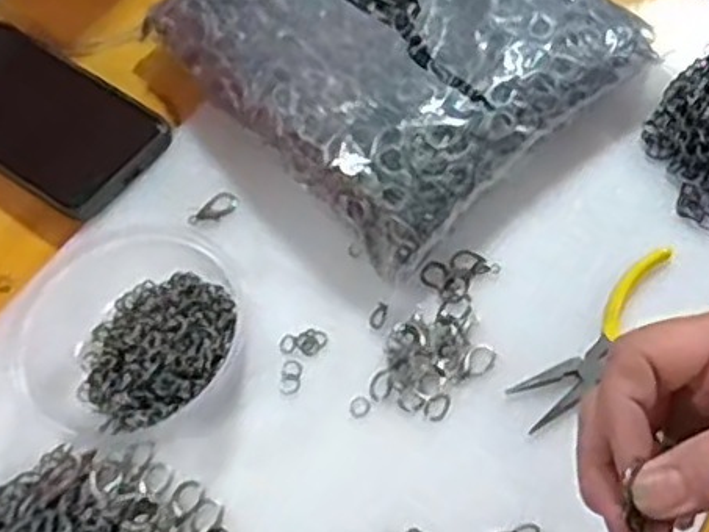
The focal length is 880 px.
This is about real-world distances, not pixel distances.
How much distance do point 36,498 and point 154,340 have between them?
0.091 meters

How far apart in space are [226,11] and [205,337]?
205mm

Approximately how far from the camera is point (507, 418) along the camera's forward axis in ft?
1.497

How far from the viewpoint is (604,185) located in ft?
1.664

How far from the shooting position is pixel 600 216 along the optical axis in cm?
49.9

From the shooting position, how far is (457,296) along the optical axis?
19.36 inches

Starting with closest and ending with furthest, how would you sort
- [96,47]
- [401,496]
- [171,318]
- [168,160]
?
[401,496] → [171,318] → [168,160] → [96,47]

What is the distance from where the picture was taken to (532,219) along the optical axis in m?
0.507

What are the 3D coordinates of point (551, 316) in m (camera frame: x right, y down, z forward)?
(0.109, 0.029, 0.476)

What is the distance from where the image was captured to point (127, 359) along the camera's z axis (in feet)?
1.662

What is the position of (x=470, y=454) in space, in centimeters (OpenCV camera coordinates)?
(6.1, 9.7, 45.4)

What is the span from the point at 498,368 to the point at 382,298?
0.077 metres

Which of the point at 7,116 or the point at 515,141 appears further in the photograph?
the point at 7,116

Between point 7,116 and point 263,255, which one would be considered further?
point 7,116

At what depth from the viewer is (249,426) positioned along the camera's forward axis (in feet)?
1.596

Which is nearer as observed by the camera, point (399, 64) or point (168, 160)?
point (399, 64)

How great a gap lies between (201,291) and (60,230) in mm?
119

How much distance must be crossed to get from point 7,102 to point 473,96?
0.325 meters

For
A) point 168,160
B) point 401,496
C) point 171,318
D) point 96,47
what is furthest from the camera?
point 96,47

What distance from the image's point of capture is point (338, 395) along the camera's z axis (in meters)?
0.484

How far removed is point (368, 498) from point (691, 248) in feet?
0.729

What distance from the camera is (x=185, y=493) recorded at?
47.6cm

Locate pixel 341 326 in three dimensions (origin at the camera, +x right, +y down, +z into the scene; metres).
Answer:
(-0.004, 0.033, 0.500)
